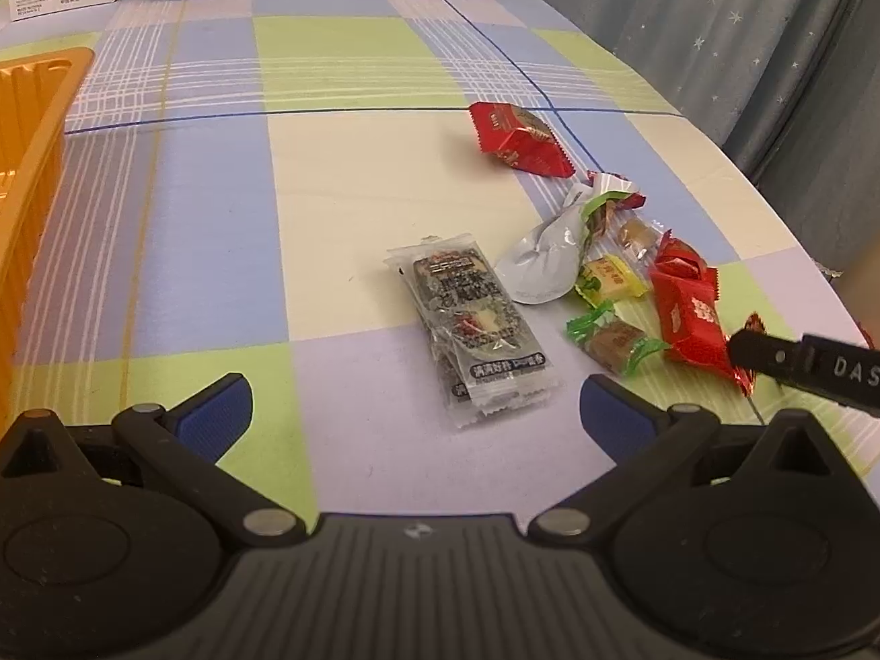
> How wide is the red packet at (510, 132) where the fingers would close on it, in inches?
Approx. 1.4 in
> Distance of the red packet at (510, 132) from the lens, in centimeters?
Approx. 29.0 cm
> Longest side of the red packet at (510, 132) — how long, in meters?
Approx. 0.075 m
